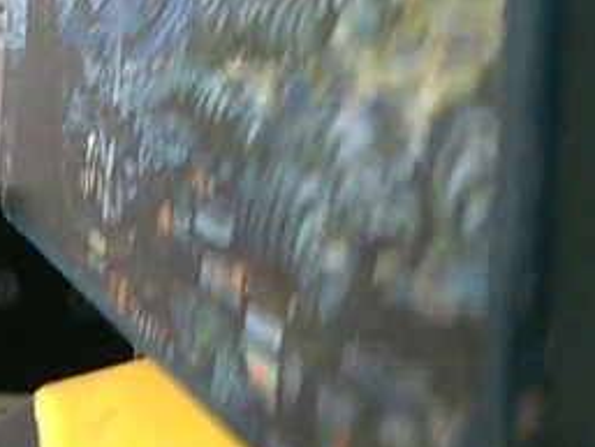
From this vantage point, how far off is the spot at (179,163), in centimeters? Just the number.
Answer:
9
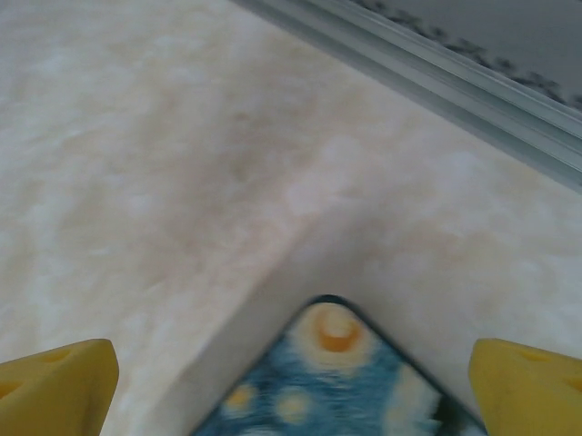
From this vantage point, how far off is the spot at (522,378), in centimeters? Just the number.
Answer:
7
